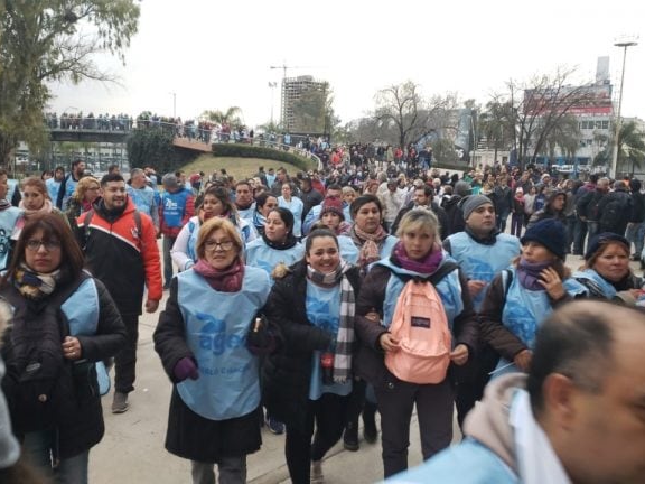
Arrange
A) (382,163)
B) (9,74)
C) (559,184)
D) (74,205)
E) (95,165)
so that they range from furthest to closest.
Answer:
(95,165), (382,163), (9,74), (559,184), (74,205)

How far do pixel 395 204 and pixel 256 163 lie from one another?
26.4 metres

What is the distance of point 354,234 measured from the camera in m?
4.99

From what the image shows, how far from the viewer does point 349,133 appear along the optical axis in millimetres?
66305

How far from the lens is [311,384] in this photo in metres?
3.46

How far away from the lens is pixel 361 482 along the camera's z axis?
12.5ft

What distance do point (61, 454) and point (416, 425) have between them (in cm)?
291

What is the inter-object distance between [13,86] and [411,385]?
35.4 metres

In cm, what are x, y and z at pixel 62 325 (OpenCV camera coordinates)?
(-124, 40, 270)

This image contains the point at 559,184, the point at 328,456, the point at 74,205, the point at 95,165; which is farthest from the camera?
the point at 95,165

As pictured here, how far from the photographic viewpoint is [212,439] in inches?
121

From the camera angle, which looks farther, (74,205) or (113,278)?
(74,205)

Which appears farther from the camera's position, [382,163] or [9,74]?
[382,163]

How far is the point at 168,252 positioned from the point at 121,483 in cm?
546

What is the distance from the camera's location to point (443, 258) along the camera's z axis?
3.46 m

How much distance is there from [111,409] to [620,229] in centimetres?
1110

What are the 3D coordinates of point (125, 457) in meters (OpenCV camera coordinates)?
(-1.37, 1.50, 3.97)

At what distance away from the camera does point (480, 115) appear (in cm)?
4879

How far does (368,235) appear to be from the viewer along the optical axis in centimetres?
489

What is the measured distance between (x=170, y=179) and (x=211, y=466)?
19.8ft

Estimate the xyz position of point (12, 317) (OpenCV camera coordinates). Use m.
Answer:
(-1.43, 0.35, 2.60)

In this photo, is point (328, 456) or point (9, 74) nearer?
point (328, 456)

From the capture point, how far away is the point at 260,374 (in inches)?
139
